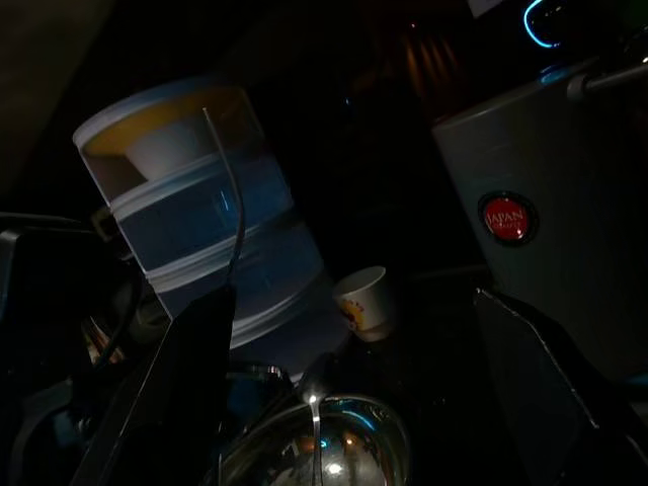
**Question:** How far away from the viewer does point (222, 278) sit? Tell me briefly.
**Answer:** The depth of point (222, 278) is 50.8 cm.

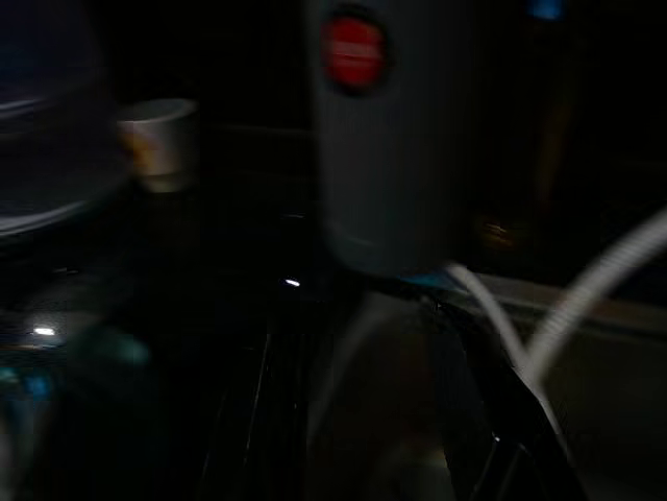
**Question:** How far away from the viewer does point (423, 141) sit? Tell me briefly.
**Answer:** The depth of point (423, 141) is 25.4 cm.

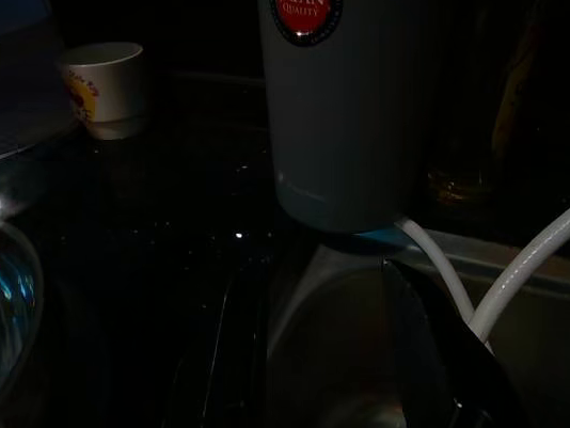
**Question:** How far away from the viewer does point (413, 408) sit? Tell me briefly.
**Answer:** The depth of point (413, 408) is 7.7 cm.

